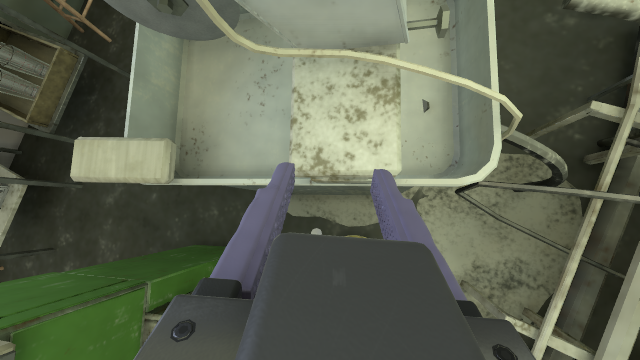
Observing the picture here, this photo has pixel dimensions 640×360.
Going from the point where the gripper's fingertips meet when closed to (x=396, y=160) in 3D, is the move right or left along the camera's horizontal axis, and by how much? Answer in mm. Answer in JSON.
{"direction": "right", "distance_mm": 113}

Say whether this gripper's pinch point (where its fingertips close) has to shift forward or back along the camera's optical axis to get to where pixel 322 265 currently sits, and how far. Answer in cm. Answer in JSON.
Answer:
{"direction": "back", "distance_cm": 12.6}

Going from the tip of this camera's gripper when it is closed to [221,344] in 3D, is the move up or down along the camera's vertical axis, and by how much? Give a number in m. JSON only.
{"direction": "down", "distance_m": 0.035}

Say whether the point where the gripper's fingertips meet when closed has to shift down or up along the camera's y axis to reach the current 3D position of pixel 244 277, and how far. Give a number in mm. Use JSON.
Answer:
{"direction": "down", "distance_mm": 32}

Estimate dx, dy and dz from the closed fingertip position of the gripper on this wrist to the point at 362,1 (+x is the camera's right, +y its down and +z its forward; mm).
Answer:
(48, -236, 169)

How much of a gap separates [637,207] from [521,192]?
0.463 meters

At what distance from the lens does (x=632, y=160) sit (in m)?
1.065

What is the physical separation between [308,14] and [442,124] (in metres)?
0.413

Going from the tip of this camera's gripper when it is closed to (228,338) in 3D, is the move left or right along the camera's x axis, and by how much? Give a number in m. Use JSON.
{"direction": "left", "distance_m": 0.028}

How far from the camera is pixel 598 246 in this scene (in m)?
1.058

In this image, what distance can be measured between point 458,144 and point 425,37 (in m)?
0.289

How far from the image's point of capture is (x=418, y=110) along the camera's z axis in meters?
0.628

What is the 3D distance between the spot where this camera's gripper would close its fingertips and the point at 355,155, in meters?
0.256

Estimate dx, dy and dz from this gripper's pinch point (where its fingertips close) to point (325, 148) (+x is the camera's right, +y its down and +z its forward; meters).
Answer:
(0.001, -0.051, 0.260)

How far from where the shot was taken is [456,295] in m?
0.078

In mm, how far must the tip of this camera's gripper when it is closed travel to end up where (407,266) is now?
126

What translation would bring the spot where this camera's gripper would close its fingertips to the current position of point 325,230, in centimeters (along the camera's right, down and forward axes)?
(2.2, 28.8, 126.6)

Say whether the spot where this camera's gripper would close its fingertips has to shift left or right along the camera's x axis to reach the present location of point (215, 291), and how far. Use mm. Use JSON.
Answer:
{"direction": "left", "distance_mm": 38}

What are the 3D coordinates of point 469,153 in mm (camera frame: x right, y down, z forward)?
(319, -57, 540)

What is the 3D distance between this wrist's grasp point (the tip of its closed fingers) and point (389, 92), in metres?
0.304
